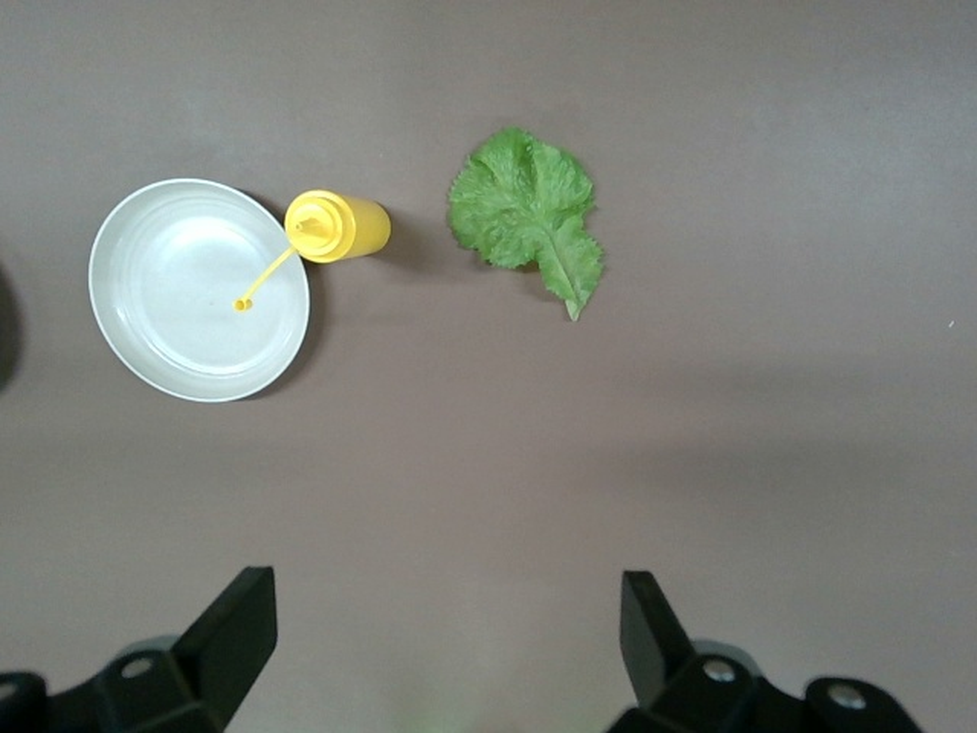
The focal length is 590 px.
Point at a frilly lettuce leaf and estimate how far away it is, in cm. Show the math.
Pixel: (521, 199)
Opposite edges: (464, 166), (602, 257)
Span in the image = √((602 - 464)² + (257 - 166)²) = 165 px
True span ≈ 14.4 cm
Depth = focal length × true span / span in the image = 590 × 14.4 / 165 = 51.5 cm
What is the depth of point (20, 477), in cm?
59.6
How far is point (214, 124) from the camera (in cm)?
51.4
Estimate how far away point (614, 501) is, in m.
0.582
